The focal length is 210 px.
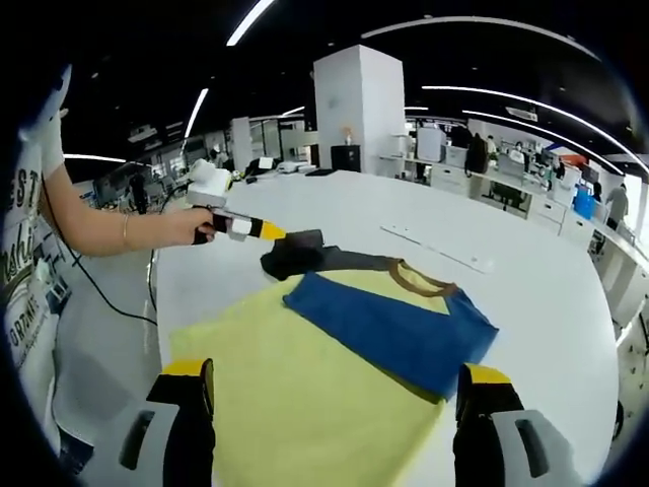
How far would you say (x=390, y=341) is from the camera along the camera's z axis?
263mm

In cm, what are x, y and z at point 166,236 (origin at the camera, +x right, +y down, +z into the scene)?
(-25.8, -4.1, 26.0)

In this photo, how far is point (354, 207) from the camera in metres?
0.72

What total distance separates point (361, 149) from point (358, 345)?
9.209ft

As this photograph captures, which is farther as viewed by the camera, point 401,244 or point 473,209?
point 473,209

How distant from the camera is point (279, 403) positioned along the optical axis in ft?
0.65

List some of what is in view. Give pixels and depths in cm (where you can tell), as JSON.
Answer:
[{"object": "white table", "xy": [528, 294]}, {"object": "T-shirt", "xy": [346, 356], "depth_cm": 25.3}]

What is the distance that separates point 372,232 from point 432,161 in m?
2.09

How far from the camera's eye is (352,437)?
6.44 inches

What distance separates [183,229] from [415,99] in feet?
21.65

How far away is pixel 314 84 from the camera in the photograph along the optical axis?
2.48 m

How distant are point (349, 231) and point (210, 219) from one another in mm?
351

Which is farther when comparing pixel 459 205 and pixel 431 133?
pixel 431 133

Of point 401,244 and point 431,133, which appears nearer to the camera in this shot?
point 401,244

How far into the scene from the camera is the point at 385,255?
1.481 feet

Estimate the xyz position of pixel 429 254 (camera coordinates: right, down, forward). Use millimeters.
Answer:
(215, -21, 445)

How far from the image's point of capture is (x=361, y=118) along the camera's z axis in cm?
229.3

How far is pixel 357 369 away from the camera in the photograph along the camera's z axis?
236 millimetres
